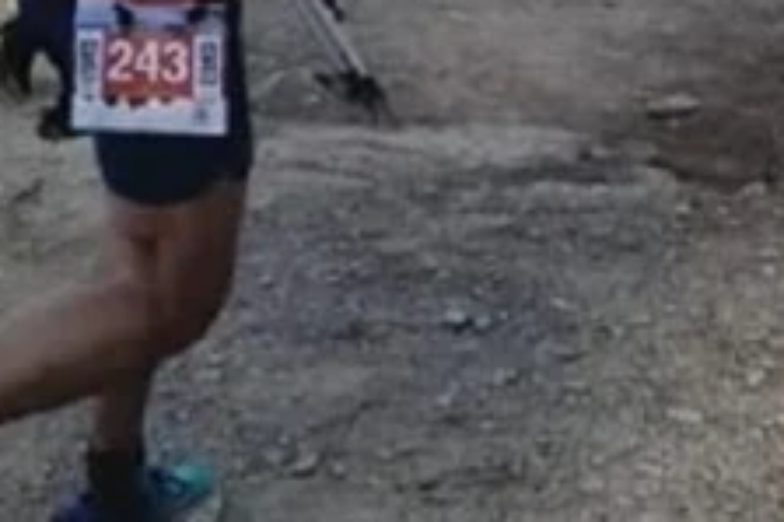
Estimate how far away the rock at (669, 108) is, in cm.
751.0
